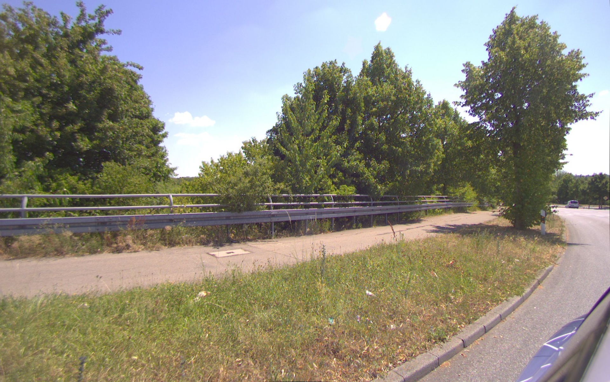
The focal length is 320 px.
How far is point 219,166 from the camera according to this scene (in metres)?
10.2

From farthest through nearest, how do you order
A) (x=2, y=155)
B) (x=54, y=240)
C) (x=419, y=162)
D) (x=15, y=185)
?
1. (x=419, y=162)
2. (x=2, y=155)
3. (x=15, y=185)
4. (x=54, y=240)

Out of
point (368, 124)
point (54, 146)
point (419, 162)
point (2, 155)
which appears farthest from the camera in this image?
point (419, 162)

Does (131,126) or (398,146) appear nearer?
(131,126)

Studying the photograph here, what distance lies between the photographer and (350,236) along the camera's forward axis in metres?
8.87

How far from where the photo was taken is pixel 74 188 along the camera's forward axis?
788cm

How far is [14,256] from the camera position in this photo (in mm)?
5616

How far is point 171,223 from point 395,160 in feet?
35.0

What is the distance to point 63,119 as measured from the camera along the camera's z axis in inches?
355

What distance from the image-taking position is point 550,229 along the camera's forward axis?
1203cm

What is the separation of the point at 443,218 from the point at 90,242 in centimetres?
1503

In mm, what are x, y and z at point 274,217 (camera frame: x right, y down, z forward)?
(-716, 786, 8667)

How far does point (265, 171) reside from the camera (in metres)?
9.45

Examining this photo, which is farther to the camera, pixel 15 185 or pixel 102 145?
pixel 102 145

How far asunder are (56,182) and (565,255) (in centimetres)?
1233

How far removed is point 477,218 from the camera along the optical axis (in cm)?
1654

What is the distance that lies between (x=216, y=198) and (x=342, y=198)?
4.83 m

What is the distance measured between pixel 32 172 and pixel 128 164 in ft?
6.66

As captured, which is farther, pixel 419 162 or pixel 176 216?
pixel 419 162

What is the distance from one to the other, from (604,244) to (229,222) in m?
10.8

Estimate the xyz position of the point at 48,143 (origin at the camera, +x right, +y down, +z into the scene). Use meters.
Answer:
(-6.23, -1.04, 7.80)

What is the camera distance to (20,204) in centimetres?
620

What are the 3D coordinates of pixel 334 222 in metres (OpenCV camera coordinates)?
(1.17, 1.21, 11.13)
